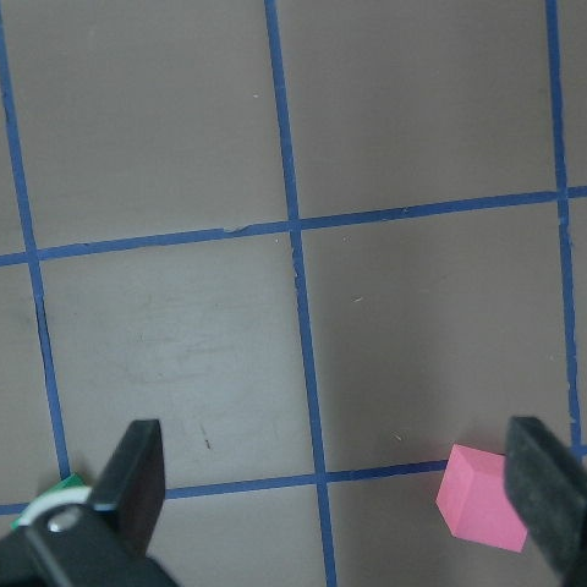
To aim the arm at the pink cube near (479, 514), jog it 0.137 metres to the right and 0.206 metres down.
The remaining forward travel before the fingers are even with the pink cube near (479, 514) is 0.278 metres.
